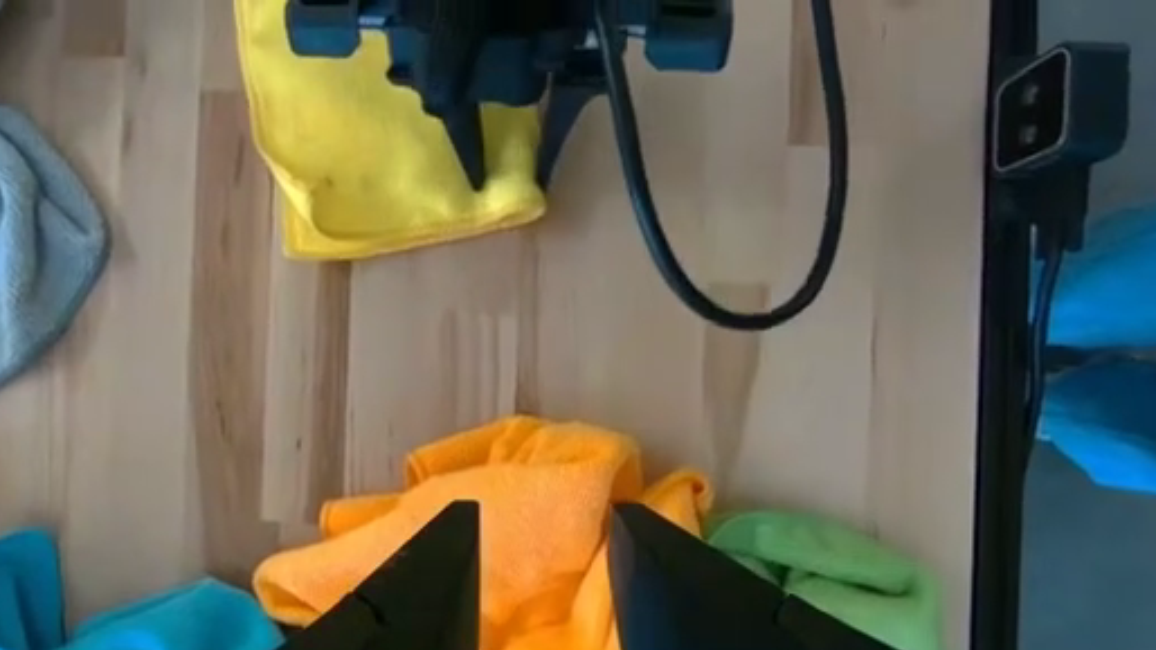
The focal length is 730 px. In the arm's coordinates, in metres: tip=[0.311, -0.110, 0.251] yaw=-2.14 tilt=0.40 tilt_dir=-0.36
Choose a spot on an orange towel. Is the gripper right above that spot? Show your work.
Orange towel: pixel (545, 471)
Where the gripper would land: (557, 477)
Error right in the image ≈ -0.005 m
Error up in the image ≈ 0.003 m
Image right, in the arm's axes = (cos(yaw), sin(yaw)) = (cos(-2.14), sin(-2.14)) = (-0.539, -0.842)
Image up, in the arm's axes = (-sin(yaw), cos(yaw)) = (0.842, -0.539)
Move = error right × image right + error up × image up = -0.005 × (-0.539, -0.842) + 0.003 × (0.842, -0.539) = (0.005, 0.003) m
Target = tip + move = (0.311, -0.110) + (0.005, 0.003) = (0.316, -0.107) m
Distance to move = √(0.005² + 0.003²) = 0.006 m
Lined up (within 0.02 m)? 0.006 < 0.02, so yes
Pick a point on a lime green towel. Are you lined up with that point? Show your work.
Lime green towel: pixel (806, 552)
Where the gripper would land: (557, 477)
Error right in the image ≈ 0.114 m
Error up in the image ≈ -0.037 m
Image right, in the arm's axes = (cos(yaw), sin(yaw)) = (cos(-2.14), sin(-2.14)) = (-0.539, -0.842)
Image up, in the arm's axes = (-sin(yaw), cos(yaw)) = (0.842, -0.539)
Move = error right × image right + error up × image up = 0.114 × (-0.539, -0.842) + (-0.037) × (0.842, -0.539) = (-0.093, -0.076) m
Target = tip + move = (0.311, -0.110) + (-0.093, -0.076) = (0.218, -0.186) m
Distance to move = √((-0.093)² + (-0.076)²) = 0.120 m
Lined up (within 0.02 m)? 0.120 ≥ 0.02, so no
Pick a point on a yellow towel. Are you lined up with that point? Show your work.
Yellow towel: pixel (381, 199)
Where the gripper would land: (557, 477)
Error right in the image ≈ -0.086 m
Error up in the image ≈ 0.137 m
Image right, in the arm's axes = (cos(yaw), sin(yaw)) = (cos(-2.14), sin(-2.14)) = (-0.539, -0.842)
Image up, in the arm's axes = (-sin(yaw), cos(yaw)) = (0.842, -0.539)
Move = error right × image right + error up × image up = -0.086 × (-0.539, -0.842) + 0.137 × (0.842, -0.539) = (0.162, -0.001) m
Target = tip + move = (0.311, -0.110) + (0.162, -0.001) = (0.473, -0.111) m
Distance to move = √(0.162² + (-0.001)²) = 0.162 m
Lined up (within 0.02 m)? 0.162 ≥ 0.02, so no
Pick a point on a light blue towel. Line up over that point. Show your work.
Light blue towel: pixel (196, 633)
Where the gripper would land: (557, 477)
Error right in the image ≈ -0.178 m
Error up in the image ≈ -0.078 m
Image right, in the arm's axes = (cos(yaw), sin(yaw)) = (cos(-2.14), sin(-2.14)) = (-0.539, -0.842)
Image up, in the arm's axes = (-sin(yaw), cos(yaw)) = (0.842, -0.539)
Move = error right × image right + error up × image up = -0.178 × (-0.539, -0.842) + (-0.078) × (0.842, -0.539) = (0.030, 0.192) m
Target = tip + move = (0.311, -0.110) + (0.030, 0.192) = (0.341, 0.082) m
Distance to move = √(0.030² + 0.192²) = 0.194 m
Lined up before the move (within 0.02 m)? 0.194 ≥ 0.02, so no
